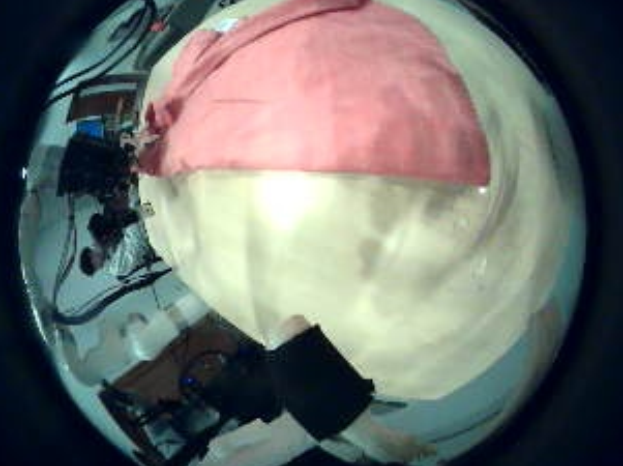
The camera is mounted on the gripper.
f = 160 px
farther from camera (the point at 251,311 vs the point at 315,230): The point at 251,311
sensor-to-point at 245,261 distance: 241 mm
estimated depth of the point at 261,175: 175 mm
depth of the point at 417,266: 145 mm
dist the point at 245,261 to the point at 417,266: 239 mm
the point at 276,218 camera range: 189 mm
